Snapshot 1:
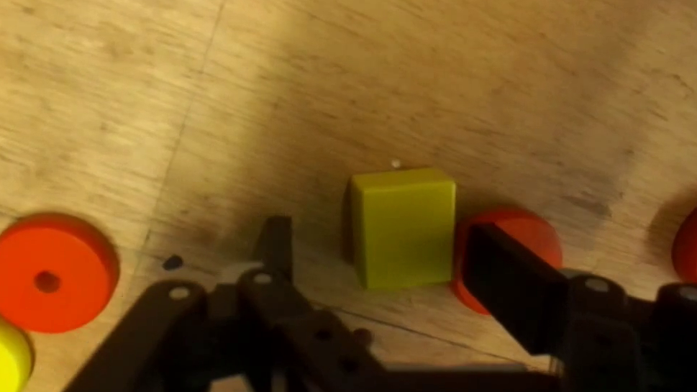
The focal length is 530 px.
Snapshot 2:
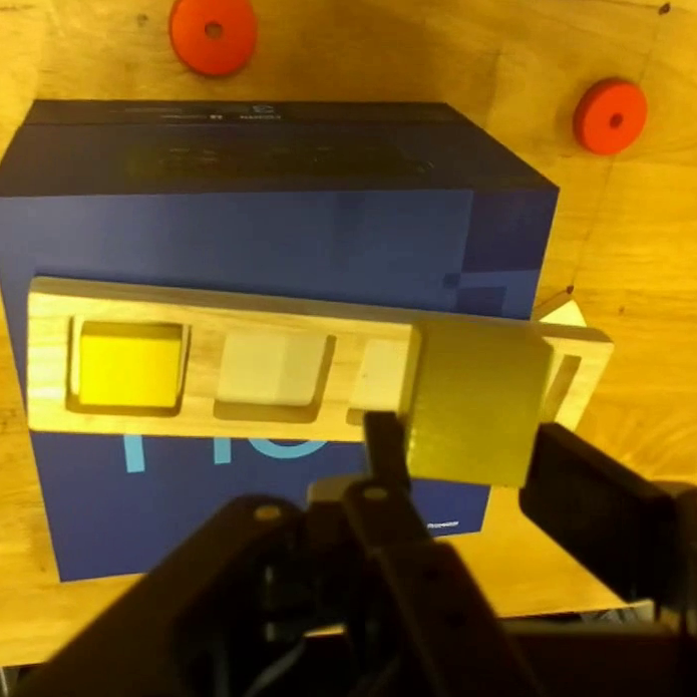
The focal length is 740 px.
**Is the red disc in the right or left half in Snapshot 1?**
Left

